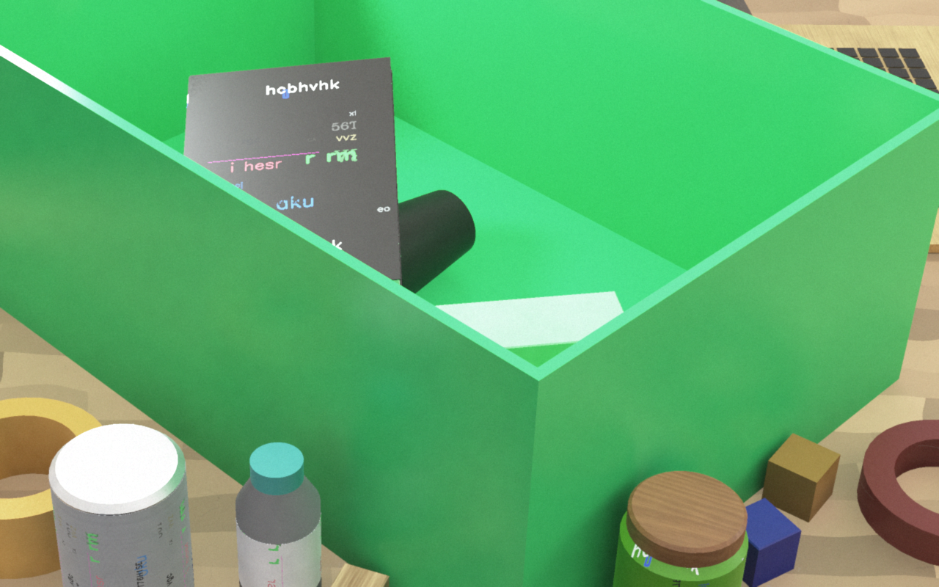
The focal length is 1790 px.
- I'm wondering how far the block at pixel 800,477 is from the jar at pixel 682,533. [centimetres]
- 17.7 cm
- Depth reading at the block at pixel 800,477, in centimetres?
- 111.0 cm
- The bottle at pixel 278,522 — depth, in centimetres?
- 99.6 cm
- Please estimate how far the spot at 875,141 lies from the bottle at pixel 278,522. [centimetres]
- 46.9 cm
